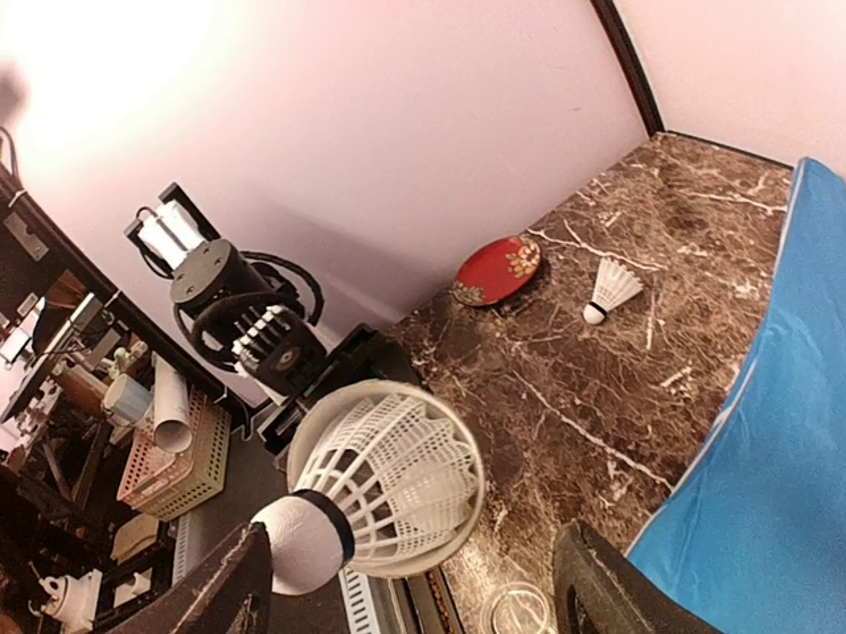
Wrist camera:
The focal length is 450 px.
What is the Euclidean distance from the gripper fingertips to the blue cover at (x=744, y=547), in inches? Answer in JSON. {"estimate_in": 13.4}
